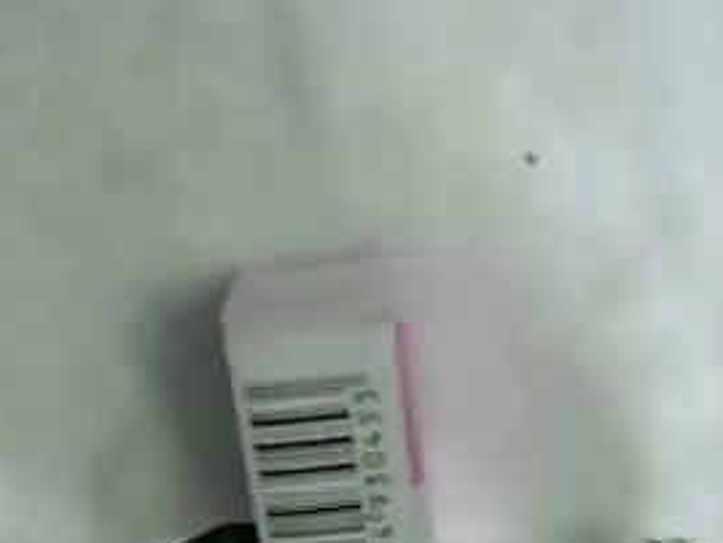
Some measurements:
camera range to the surface at (259, 444)	11.8 centimeters
camera range to the surface at (232, 439)	13.1 centimeters
camera range to the surface at (385, 490)	11.9 centimeters
camera range to the surface at (167, 168)	12.0 centimeters
